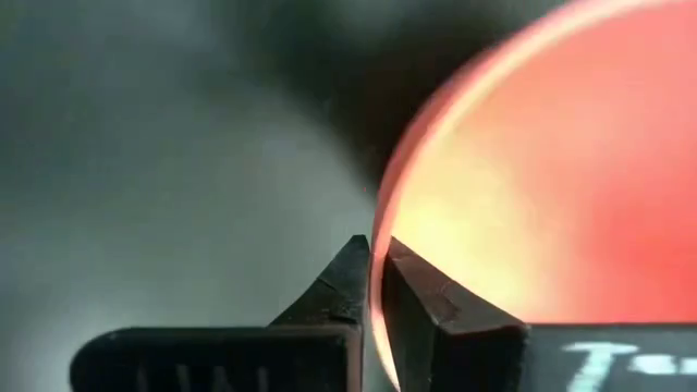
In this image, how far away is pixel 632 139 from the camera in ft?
0.39

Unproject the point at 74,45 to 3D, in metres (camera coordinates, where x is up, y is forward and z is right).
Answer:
(0.060, 0.136, -0.106)

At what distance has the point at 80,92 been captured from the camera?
0.471 ft

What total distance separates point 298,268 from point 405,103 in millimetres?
99

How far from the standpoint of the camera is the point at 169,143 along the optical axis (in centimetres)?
15.5

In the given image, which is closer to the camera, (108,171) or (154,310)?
(108,171)

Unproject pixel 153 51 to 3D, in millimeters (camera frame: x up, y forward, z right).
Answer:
(58, 139, -77)

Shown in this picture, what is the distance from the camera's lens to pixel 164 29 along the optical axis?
0.14 meters

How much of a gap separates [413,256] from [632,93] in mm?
89

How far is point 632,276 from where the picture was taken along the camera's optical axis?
0.14 metres

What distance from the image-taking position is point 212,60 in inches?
5.57

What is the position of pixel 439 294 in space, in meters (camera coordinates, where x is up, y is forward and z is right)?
(-0.019, 0.069, 0.018)

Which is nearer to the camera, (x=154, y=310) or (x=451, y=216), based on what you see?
(x=451, y=216)

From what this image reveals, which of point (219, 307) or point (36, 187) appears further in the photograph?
point (219, 307)

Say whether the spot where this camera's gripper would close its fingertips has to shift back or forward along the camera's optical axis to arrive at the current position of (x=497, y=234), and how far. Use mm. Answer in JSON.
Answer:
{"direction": "forward", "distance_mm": 30}

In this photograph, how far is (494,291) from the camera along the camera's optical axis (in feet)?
0.45

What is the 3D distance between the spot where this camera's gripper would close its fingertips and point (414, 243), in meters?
0.02

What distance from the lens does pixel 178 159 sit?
0.518 ft

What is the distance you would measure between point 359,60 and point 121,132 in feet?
0.35

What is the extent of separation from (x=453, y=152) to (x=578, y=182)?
0.05 metres

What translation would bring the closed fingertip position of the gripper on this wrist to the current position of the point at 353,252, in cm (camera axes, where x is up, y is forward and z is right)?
(0.5, -1.8, -0.9)

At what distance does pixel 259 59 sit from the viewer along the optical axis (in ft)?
0.47

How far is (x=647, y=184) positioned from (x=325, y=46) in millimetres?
131

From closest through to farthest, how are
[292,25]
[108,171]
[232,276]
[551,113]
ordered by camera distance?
[551,113]
[292,25]
[108,171]
[232,276]

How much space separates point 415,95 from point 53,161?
0.16 metres

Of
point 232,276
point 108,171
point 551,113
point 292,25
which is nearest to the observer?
point 551,113

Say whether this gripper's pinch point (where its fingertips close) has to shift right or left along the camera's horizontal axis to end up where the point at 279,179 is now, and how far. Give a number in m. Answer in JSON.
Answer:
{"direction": "left", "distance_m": 0.042}
